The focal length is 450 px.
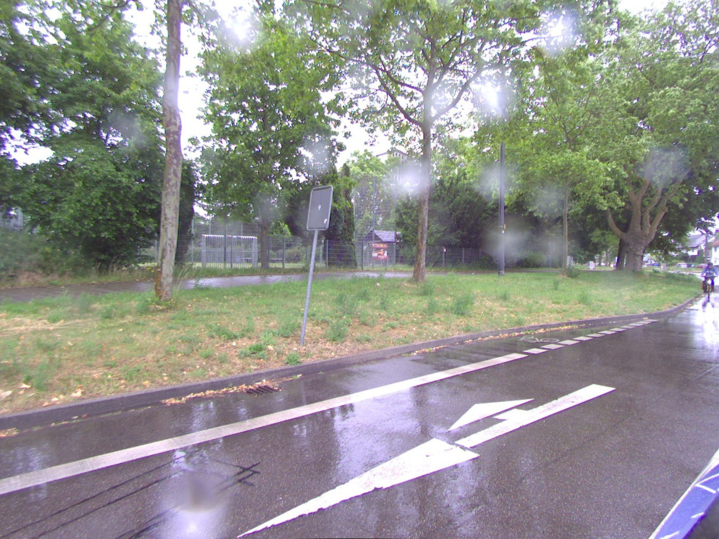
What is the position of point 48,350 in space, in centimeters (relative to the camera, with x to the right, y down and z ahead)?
(-387, 97, 550)

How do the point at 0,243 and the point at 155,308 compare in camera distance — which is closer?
the point at 155,308

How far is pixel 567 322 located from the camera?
1114cm

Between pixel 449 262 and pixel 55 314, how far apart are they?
24476 millimetres

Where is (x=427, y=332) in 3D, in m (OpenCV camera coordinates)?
(1.34, 1.18, 8.77)

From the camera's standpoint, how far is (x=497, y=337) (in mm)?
9558

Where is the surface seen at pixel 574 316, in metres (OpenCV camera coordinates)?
(5.61, 1.18, 11.74)

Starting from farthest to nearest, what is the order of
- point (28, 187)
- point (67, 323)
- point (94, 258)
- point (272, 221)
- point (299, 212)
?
point (272, 221) → point (299, 212) → point (94, 258) → point (28, 187) → point (67, 323)

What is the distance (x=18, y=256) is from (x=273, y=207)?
11436 millimetres

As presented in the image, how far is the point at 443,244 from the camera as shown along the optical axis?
29333 millimetres

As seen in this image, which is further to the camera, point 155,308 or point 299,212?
point 299,212

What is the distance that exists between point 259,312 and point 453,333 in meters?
3.85

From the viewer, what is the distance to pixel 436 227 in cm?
2836

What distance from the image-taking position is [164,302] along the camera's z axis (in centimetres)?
812

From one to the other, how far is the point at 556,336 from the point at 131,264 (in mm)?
13757

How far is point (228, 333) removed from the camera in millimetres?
7006

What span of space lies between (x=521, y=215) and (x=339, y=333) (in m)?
29.5

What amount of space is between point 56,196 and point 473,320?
43.0 ft

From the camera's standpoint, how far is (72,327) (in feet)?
21.7

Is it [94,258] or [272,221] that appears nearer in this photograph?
[94,258]

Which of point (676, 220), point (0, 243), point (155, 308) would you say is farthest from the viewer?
point (676, 220)

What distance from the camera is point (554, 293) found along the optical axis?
14.7 metres

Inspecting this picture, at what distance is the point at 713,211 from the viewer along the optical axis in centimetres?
3138
